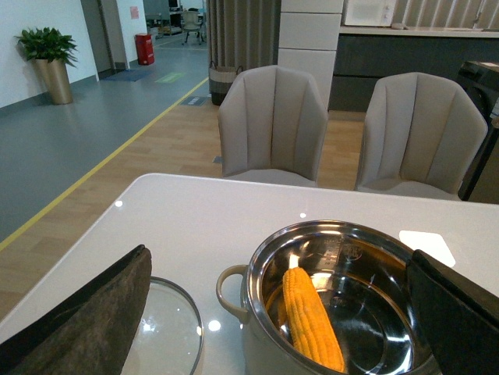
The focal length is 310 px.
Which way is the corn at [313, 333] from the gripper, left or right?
right
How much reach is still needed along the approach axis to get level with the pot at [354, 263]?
about 25.8 cm
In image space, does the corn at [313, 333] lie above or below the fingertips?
below
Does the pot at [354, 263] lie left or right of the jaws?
right
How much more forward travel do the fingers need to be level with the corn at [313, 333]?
about 14.8 cm
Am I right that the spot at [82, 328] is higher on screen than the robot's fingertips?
no
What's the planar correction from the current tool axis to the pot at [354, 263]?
right 14.3 cm, down 24.3 cm
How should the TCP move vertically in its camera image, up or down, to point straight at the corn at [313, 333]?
down
